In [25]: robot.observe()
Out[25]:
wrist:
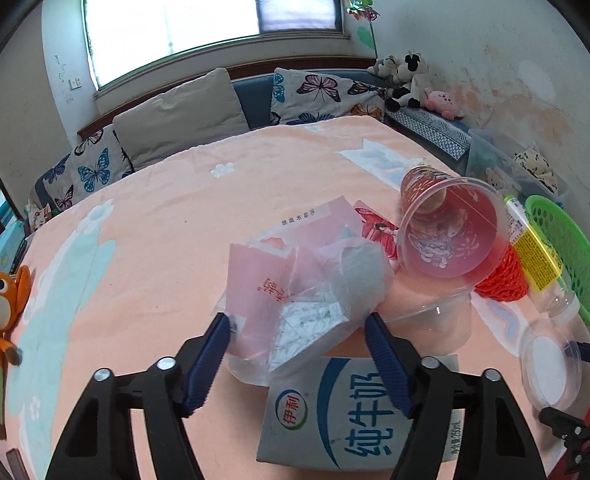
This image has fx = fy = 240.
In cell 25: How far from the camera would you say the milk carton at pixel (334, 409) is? 9.2 cm
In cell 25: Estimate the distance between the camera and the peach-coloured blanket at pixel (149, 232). 26.4 cm
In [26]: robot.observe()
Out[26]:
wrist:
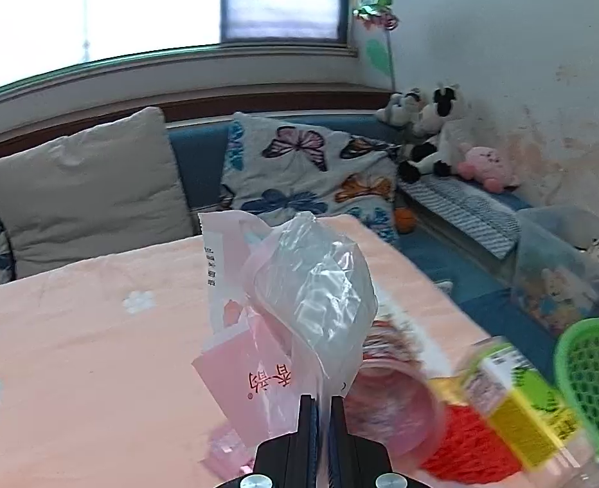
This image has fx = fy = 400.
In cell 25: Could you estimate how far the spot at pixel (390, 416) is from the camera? 8.5 cm
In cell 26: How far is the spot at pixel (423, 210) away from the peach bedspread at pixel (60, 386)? 124.2 cm
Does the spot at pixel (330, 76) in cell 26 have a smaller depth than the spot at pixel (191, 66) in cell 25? no
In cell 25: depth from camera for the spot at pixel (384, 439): 7.7 cm
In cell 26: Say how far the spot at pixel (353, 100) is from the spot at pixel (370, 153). 48.3 cm
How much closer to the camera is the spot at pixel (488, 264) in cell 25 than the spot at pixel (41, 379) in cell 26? 18.5 cm
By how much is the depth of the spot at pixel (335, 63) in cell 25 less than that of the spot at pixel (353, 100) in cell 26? 44.7 cm
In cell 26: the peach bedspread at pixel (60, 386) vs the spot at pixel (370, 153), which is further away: the spot at pixel (370, 153)
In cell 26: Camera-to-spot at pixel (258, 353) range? 13.5 cm
